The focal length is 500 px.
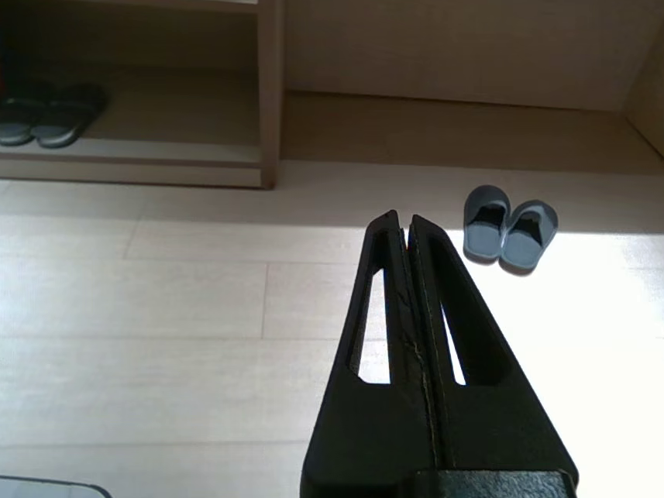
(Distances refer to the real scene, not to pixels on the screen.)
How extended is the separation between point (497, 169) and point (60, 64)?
127.4 cm

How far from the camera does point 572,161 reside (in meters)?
1.433

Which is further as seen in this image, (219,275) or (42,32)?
(42,32)

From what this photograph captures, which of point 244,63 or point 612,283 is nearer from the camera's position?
point 612,283

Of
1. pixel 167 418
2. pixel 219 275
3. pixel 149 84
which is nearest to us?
pixel 167 418

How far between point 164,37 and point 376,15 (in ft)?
2.025

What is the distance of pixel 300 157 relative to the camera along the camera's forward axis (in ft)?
4.433

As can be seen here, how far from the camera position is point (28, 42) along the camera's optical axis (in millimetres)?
1465

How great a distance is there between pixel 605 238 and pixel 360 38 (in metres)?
0.916

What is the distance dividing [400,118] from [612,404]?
1.020 metres

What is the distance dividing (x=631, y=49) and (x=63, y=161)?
1.681 metres

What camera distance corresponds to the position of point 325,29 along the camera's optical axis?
4.936 feet

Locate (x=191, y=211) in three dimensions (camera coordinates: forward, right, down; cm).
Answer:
(116.2, -31.7, -8.7)

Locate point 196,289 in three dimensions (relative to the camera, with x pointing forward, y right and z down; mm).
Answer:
(993, -262, 78)

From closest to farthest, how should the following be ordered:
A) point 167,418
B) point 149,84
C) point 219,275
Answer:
point 167,418 < point 219,275 < point 149,84

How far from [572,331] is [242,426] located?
0.654m

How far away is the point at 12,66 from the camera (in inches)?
53.77

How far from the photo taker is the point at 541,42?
1.531 m

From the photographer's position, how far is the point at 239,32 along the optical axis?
4.764 feet

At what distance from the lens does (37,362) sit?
33.59 inches

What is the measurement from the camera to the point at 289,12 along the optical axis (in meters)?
1.470

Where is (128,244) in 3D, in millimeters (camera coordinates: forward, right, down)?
(1073, -423, -10)
